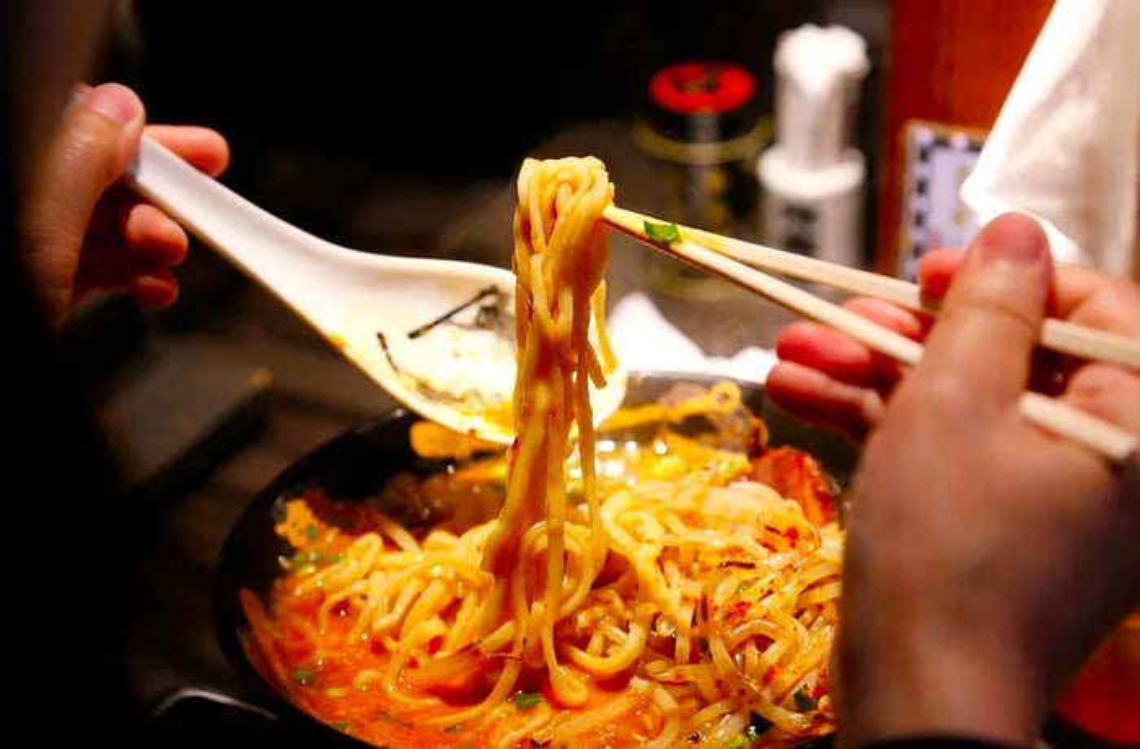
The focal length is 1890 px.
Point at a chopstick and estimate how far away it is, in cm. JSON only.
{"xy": [886, 341], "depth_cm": 52.3}
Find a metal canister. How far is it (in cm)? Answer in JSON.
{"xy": [702, 152], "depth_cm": 93.6}
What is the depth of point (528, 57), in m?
1.091
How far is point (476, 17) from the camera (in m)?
1.089
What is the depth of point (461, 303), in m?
0.665
